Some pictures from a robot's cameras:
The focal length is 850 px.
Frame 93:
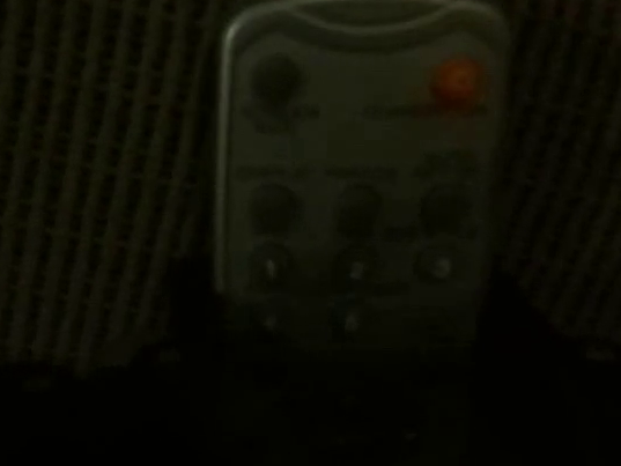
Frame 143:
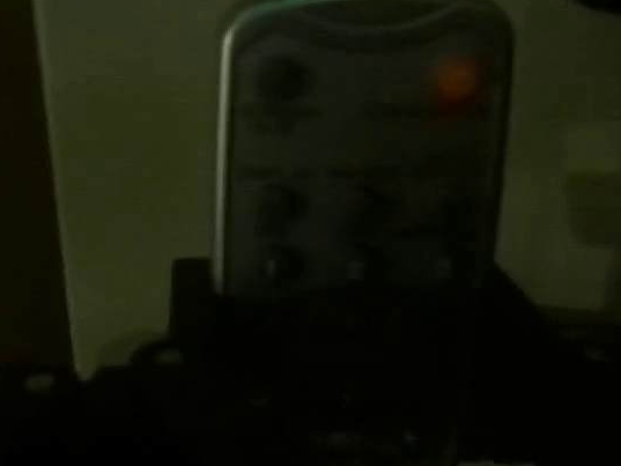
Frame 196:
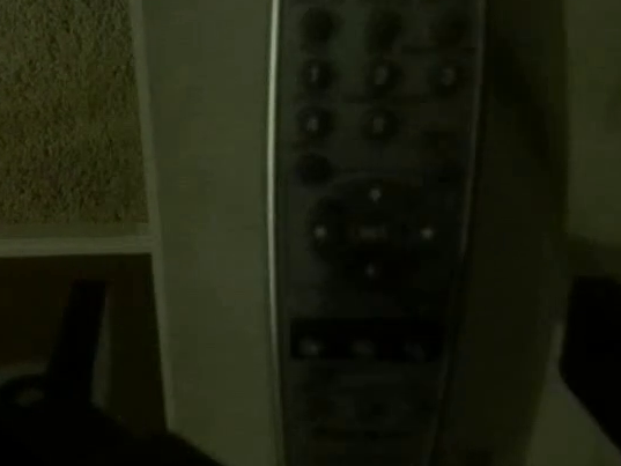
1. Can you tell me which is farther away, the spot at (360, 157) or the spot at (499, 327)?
The spot at (499, 327)
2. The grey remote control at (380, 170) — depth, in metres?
Approx. 0.196 m
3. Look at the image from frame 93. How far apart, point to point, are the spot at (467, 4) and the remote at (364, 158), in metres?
Approx. 0.029 m
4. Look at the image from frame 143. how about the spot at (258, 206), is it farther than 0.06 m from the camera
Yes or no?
Yes
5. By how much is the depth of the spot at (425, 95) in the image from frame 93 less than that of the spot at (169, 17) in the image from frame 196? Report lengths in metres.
0.054 m
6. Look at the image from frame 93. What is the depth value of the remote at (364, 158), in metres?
Approx. 0.141 m
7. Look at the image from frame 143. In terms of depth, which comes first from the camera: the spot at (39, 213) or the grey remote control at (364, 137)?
The grey remote control at (364, 137)
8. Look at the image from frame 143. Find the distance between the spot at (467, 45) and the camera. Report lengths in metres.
Approx. 0.135 m
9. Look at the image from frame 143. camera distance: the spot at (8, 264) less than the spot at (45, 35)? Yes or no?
No
